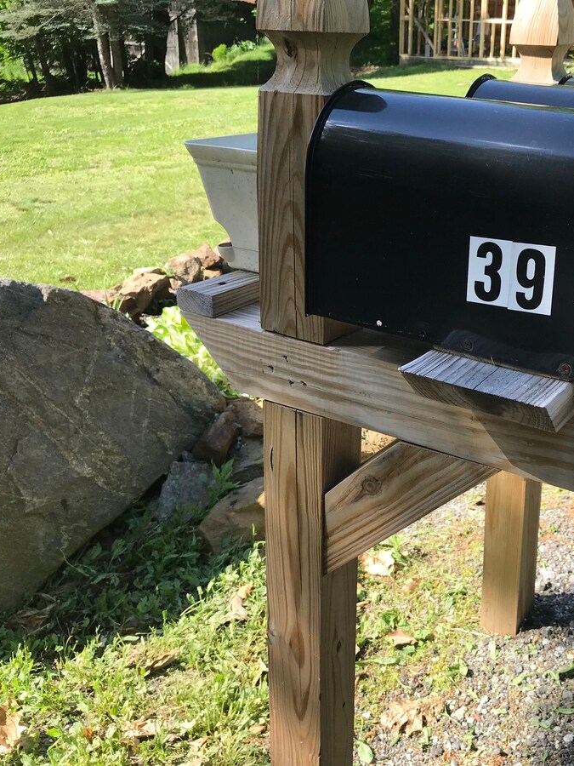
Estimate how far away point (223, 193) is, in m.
1.49
